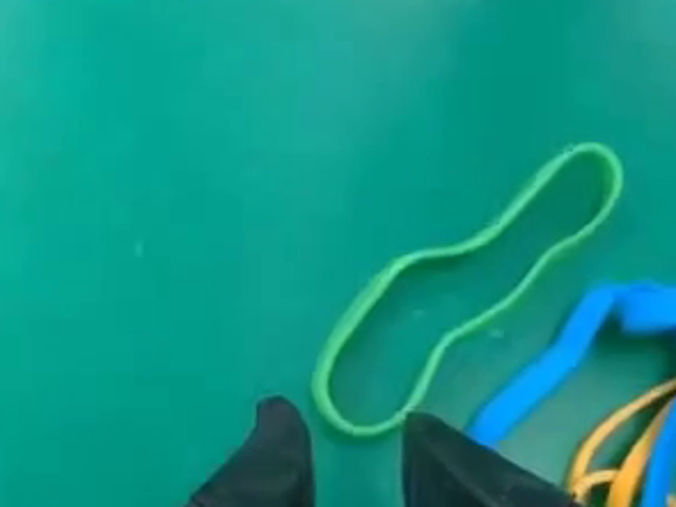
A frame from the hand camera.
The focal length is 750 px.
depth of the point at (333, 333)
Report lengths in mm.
141mm
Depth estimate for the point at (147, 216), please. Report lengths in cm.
15.2cm
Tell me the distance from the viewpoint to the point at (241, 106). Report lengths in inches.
6.5in
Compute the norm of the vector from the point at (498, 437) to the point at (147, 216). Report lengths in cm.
8.1cm
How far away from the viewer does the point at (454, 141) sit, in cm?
16.4cm
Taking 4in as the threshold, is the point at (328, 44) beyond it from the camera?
yes
